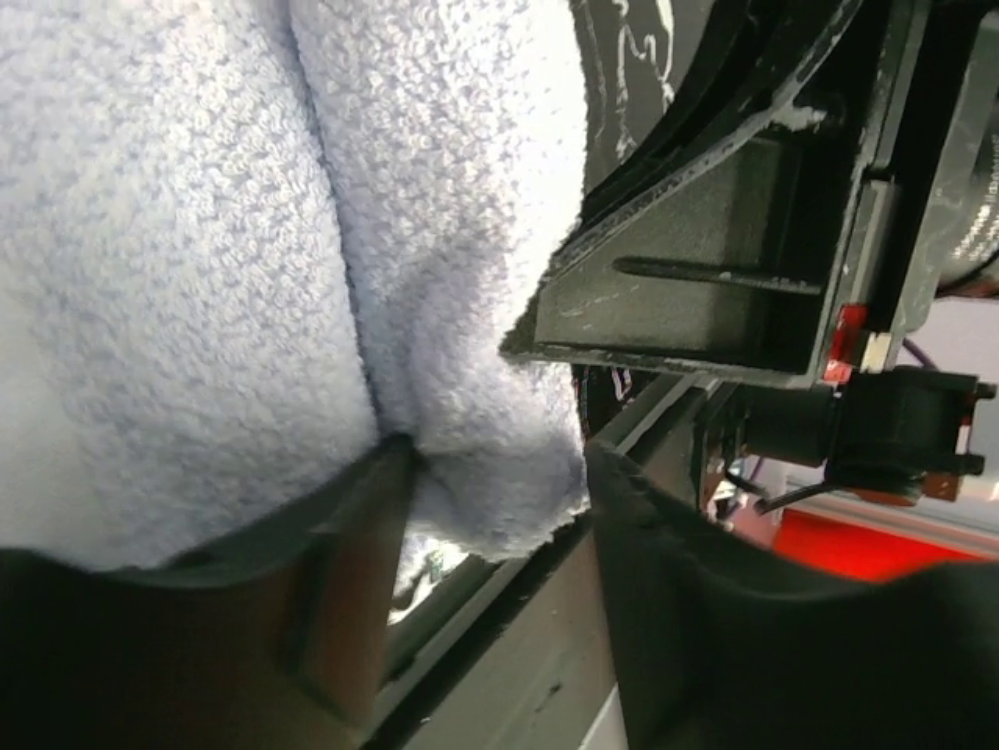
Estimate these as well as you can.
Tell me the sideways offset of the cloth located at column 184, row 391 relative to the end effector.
2.2 inches to the left, roughly.

